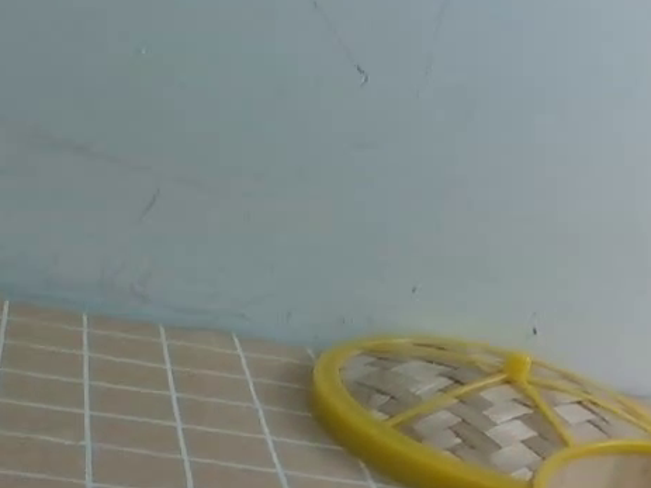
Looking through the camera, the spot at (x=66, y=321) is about 0.71 meters away.
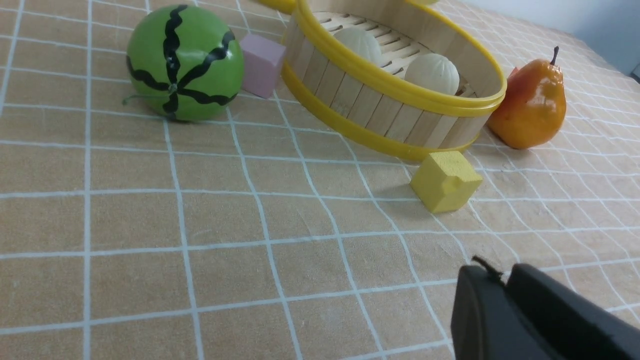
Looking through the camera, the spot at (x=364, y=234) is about 0.32 meters away.
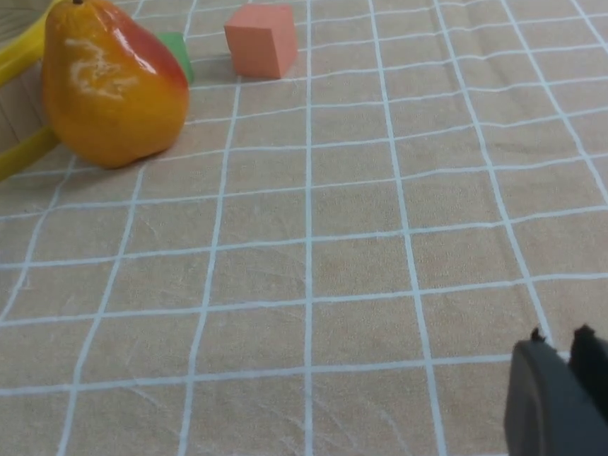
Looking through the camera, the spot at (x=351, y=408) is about 0.25 meters away.
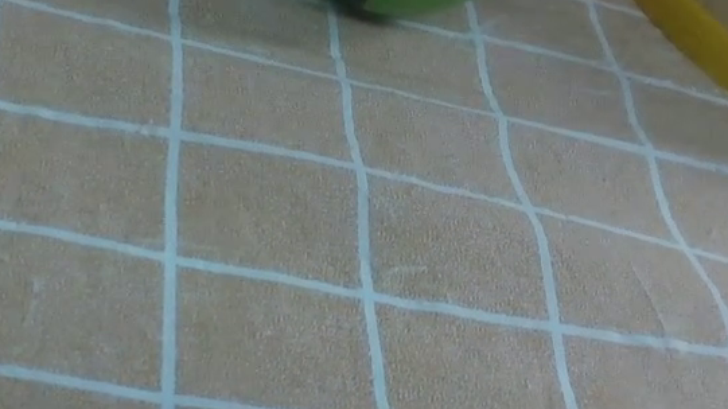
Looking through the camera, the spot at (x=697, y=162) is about 0.36 meters away.
